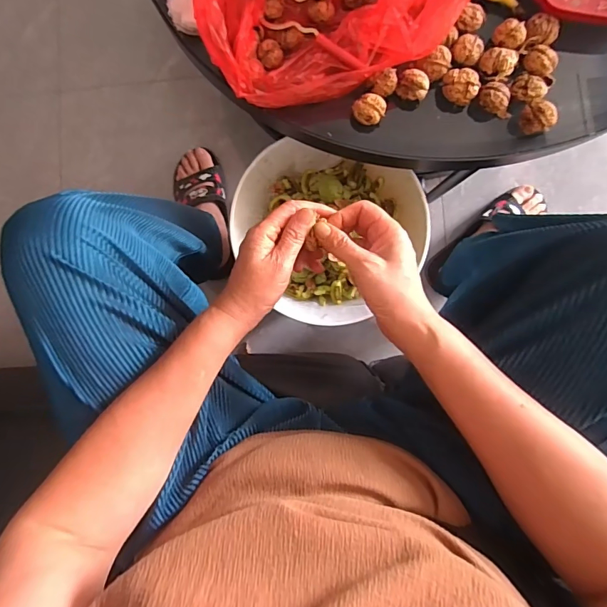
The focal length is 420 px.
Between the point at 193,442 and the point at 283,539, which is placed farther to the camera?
the point at 193,442

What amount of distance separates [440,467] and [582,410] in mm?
124

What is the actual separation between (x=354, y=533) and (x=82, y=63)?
106.7 cm

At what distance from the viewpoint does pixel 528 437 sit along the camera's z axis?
1.103 ft

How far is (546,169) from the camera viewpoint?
823mm

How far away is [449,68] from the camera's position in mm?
466

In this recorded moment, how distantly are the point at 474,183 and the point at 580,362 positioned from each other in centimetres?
58.5

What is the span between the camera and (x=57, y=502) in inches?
12.60

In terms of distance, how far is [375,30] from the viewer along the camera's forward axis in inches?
16.83

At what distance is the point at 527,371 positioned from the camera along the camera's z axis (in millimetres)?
388

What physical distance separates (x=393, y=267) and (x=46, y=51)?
1.022m

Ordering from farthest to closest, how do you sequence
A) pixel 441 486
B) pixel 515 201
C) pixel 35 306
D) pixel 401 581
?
1. pixel 515 201
2. pixel 441 486
3. pixel 35 306
4. pixel 401 581

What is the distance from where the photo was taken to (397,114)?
1.687 ft

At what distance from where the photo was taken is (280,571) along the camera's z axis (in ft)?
0.901

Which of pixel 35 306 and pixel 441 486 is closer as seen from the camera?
pixel 35 306

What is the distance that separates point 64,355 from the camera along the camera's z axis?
1.191 feet

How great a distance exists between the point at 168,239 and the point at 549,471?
0.435 meters

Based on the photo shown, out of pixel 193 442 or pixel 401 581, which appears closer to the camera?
pixel 401 581

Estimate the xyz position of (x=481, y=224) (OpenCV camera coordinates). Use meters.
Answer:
(0.328, -0.157, 0.790)

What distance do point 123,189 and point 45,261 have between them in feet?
1.999

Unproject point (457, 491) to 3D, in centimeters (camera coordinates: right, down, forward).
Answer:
(13.0, 15.6, 40.1)

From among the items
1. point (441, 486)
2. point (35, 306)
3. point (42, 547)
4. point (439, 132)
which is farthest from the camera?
point (439, 132)

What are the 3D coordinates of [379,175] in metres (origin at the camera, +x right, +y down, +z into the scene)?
(0.112, -0.198, 0.617)
